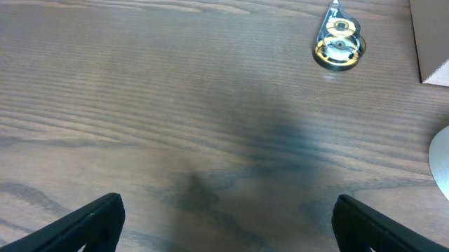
Hey, is the box at x=431, y=50 within 60 centimetres of your fingertips right now?
a) Yes
b) No
Answer: a)
